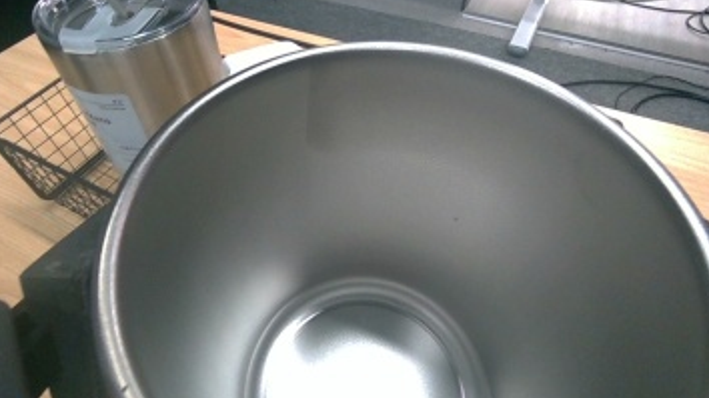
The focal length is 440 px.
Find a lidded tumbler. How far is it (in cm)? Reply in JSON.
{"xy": [135, 51], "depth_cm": 21.1}
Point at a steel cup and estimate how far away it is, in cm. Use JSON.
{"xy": [421, 231], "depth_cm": 11.1}
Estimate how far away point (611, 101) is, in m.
1.433
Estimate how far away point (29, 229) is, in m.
0.334
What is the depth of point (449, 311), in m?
0.115
